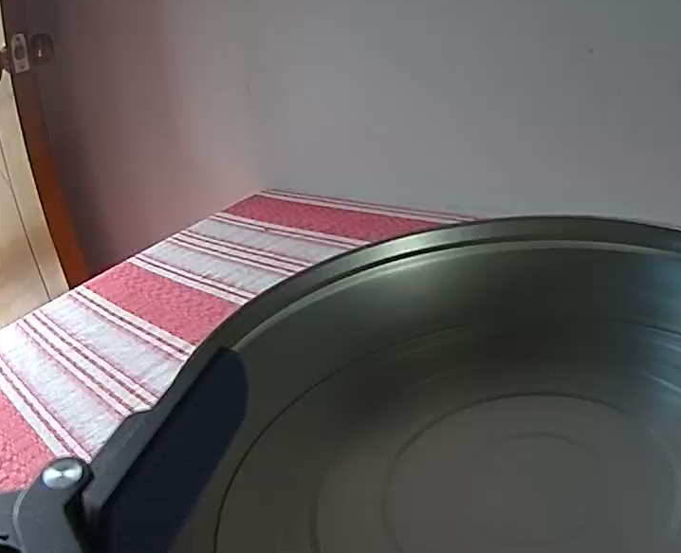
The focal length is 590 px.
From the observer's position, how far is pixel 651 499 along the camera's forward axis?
0.190 m

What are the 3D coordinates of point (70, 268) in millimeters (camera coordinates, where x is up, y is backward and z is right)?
(-5, -871, -440)

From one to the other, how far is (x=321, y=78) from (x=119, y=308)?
277mm

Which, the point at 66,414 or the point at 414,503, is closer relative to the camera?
the point at 414,503

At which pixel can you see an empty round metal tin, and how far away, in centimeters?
(569, 232), 27.2 centimeters

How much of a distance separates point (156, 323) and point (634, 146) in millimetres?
366

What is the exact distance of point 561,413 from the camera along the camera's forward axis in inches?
9.73

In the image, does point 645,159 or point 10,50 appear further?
point 10,50

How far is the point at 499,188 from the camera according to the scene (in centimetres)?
45.4

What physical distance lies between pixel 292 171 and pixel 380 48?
0.595ft

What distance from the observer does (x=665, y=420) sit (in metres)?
0.221

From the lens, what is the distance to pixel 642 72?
0.335 meters

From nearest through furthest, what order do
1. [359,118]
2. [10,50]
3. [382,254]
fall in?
[382,254] < [359,118] < [10,50]

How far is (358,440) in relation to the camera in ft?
0.858

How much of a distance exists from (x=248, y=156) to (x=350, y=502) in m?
0.483

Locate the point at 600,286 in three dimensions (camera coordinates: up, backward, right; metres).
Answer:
(-0.008, -0.267, 0.127)

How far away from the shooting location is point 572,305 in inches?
10.85

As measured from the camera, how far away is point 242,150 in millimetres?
648
